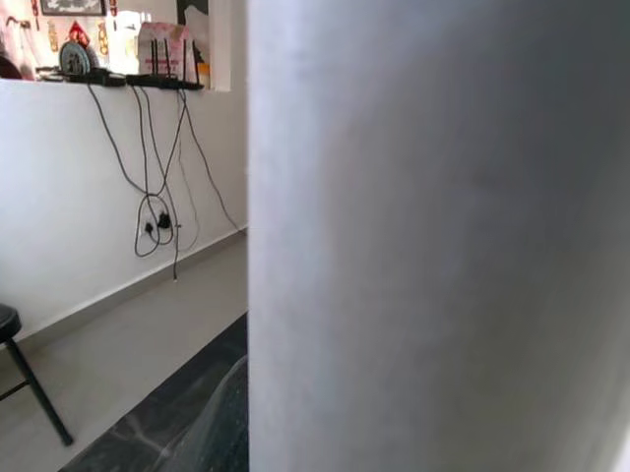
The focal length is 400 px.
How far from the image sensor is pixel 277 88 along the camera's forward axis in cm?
4.4

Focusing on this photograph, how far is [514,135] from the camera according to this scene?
0.034m

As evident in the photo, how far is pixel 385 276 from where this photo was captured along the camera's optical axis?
3.9cm

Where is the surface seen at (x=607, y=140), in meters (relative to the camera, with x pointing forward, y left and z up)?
(0.035, -0.025, 0.008)

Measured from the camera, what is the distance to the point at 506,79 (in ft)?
0.107

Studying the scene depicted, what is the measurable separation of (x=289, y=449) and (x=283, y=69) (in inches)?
1.75

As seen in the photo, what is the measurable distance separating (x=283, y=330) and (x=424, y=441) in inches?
0.76

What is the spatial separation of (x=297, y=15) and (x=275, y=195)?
20 millimetres

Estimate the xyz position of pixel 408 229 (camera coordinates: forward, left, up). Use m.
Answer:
(0.037, -0.008, 0.000)

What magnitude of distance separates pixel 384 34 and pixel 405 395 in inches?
1.39

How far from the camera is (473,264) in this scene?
0.037m

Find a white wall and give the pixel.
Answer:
(109, 188)

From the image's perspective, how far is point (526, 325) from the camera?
3.9cm

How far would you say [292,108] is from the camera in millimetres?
42

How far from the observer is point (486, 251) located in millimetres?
37
